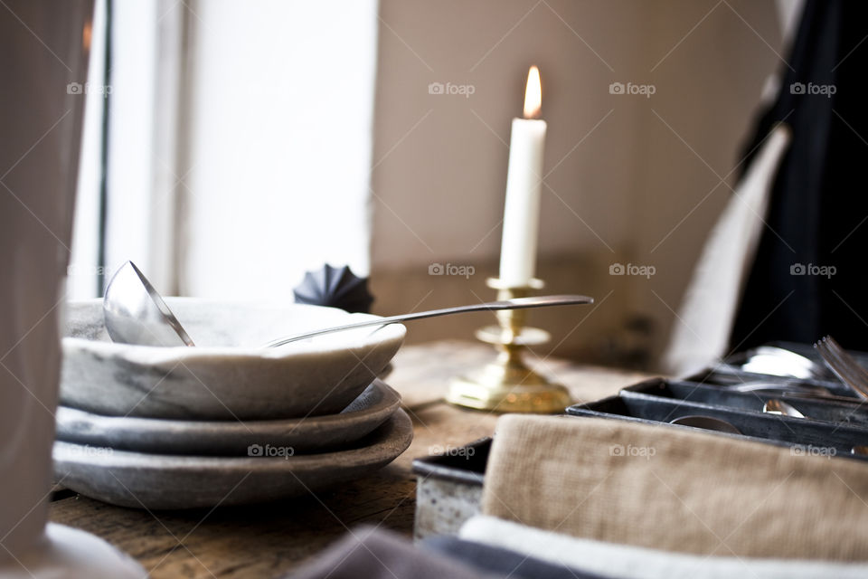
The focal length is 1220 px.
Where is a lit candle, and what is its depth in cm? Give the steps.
Position in the image: (523, 189)
Edges: (514, 285), (534, 66)
Apparent size = √((534 − 514)² + (285 − 66)²) = 220 px
True size ≈ 16.9 cm
Depth = focal length × true size ÷ apparent size = 1220 × 16.9 ÷ 220 = 93.7 cm
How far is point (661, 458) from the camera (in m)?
0.520
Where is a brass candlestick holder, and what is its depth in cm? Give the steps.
Position in the image: (509, 365)
Edges: (507, 412), (513, 287)
Apparent size = √((513 − 507)² + (412 − 287)²) = 125 px
True size ≈ 9.4 cm
Depth = focal length × true size ÷ apparent size = 1220 × 9.4 ÷ 125 = 91.7 cm
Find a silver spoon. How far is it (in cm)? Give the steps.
Position in the image: (161, 323)
Edges: (107, 316), (591, 301)
Apparent size = √((591 − 107)² + (316 − 301)²) = 484 px
True size ≈ 25.9 cm
Depth = focal length × true size ÷ apparent size = 1220 × 25.9 ÷ 484 = 65.3 cm
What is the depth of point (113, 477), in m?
0.584
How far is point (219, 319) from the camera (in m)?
0.746
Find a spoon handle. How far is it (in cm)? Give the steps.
Position in the image: (447, 311)
Edges: (265, 346), (590, 298)
Apparent size = √((590 − 265)² + (346 − 298)²) = 329 px
True size ≈ 19.6 cm
Depth = focal length × true size ÷ apparent size = 1220 × 19.6 ÷ 329 = 72.7 cm
